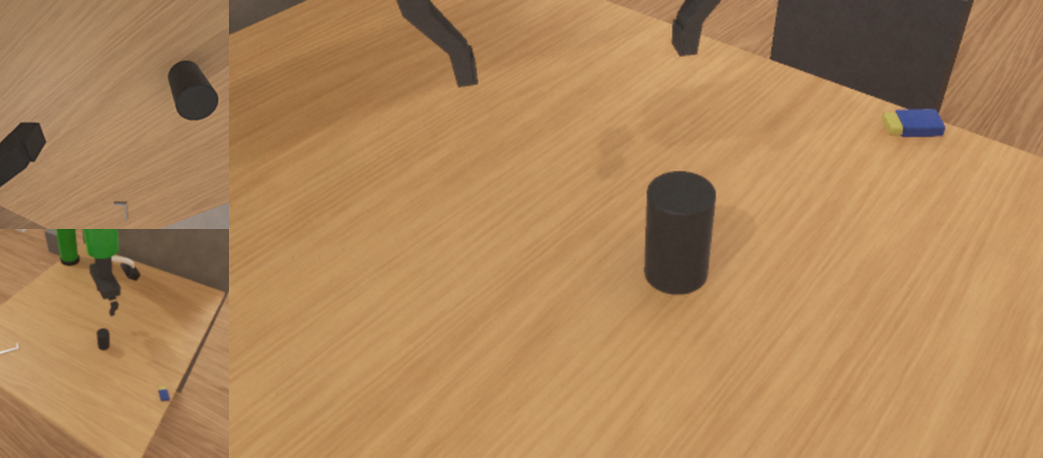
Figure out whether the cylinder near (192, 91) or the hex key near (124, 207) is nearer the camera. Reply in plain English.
The cylinder is closer.
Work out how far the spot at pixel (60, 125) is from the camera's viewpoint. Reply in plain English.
Depth: 29.9 cm.
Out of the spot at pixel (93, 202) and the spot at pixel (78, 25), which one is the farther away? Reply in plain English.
The farther one is the spot at pixel (93, 202).
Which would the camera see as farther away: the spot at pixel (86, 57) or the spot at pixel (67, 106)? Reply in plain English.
The farther one is the spot at pixel (67, 106).
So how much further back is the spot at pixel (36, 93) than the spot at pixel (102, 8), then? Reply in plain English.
7.1 cm behind.
